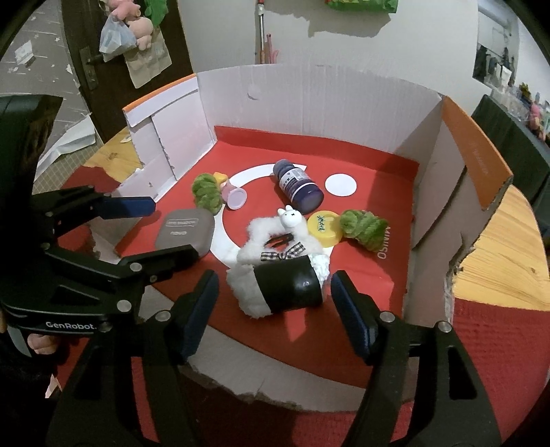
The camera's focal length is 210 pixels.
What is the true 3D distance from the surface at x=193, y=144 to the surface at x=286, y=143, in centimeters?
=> 12.1
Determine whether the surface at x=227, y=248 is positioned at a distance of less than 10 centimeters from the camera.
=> Nope
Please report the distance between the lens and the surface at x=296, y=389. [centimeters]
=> 7.8
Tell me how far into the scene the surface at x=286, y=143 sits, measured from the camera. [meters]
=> 0.235
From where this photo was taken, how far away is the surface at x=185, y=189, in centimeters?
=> 22.6
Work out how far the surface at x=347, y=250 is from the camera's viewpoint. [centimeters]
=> 15.7
